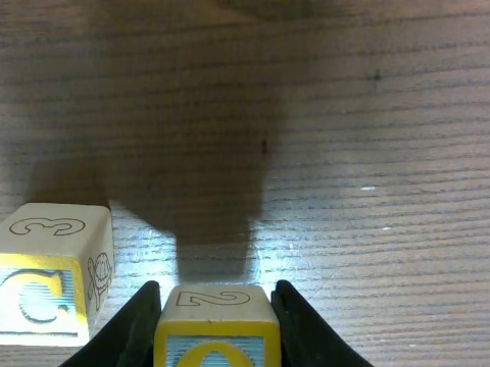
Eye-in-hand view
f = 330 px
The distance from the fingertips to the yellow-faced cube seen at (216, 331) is 2.3 cm.
